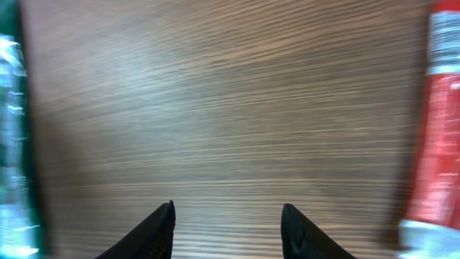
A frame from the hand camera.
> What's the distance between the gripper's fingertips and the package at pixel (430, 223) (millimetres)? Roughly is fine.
124
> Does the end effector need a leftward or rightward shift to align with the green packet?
left
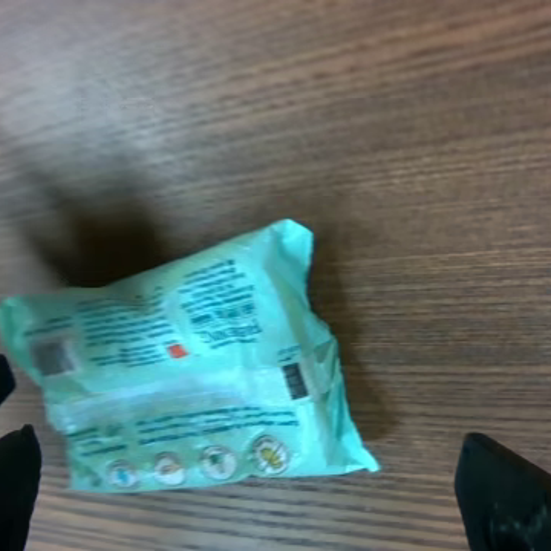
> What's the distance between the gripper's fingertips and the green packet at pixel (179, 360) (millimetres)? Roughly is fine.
66
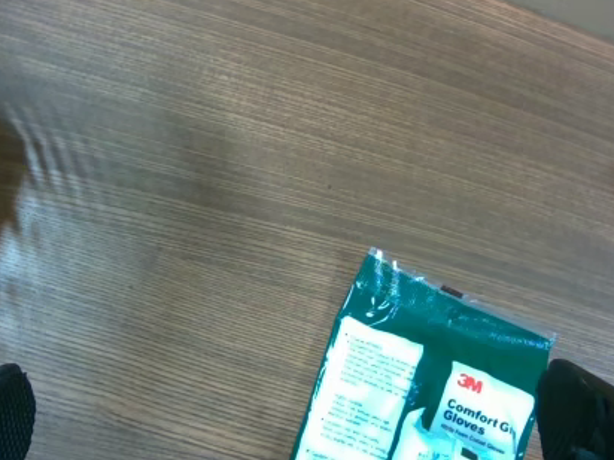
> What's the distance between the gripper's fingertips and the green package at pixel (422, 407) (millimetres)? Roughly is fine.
218
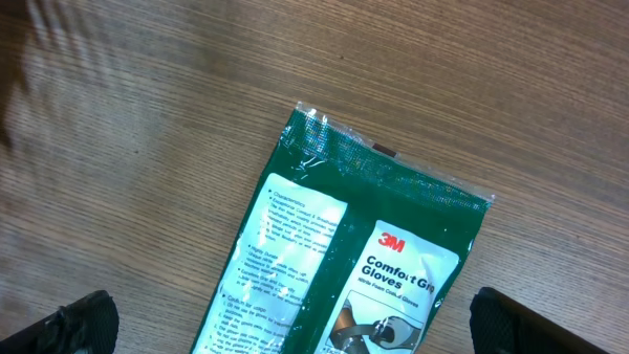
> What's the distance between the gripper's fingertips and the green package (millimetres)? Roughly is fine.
121
